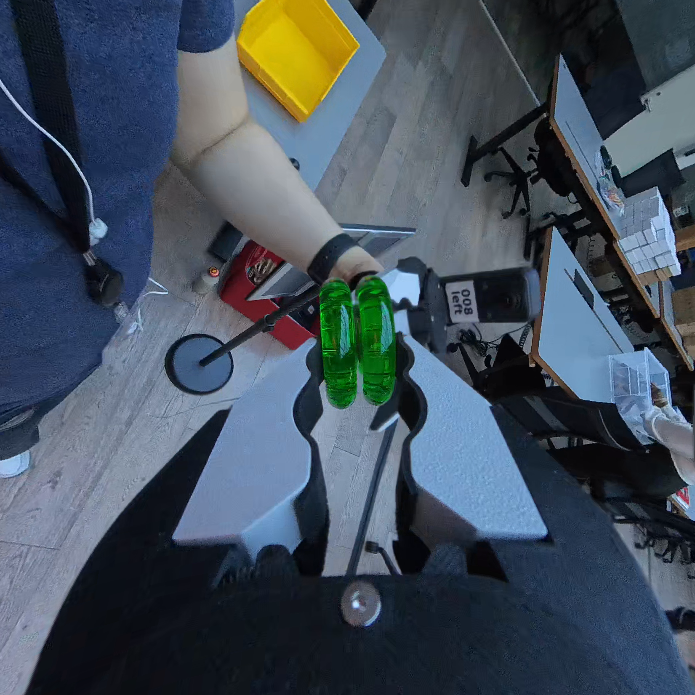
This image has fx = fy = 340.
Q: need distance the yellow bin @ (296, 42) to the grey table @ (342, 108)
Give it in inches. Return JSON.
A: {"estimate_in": 7}
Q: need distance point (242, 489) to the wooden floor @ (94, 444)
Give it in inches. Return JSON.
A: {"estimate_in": 54}
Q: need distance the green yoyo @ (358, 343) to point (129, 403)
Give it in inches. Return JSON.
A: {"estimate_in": 53}
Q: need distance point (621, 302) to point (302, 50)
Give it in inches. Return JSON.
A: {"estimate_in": 163}
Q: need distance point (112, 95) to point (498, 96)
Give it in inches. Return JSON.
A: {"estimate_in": 175}
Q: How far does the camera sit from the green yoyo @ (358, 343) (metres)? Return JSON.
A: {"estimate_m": 0.13}
